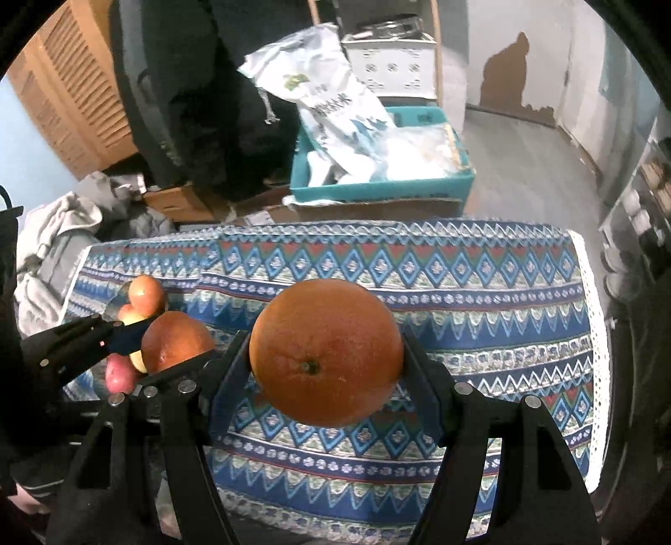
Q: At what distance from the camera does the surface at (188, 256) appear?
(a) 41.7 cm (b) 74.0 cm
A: a
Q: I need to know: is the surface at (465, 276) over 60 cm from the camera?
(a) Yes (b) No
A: b
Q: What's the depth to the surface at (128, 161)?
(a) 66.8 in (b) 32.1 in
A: b
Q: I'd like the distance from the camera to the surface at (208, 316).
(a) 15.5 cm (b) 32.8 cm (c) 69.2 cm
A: b
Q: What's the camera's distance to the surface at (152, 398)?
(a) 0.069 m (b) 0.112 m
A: a
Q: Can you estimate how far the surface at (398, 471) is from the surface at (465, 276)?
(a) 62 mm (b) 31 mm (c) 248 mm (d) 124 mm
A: c
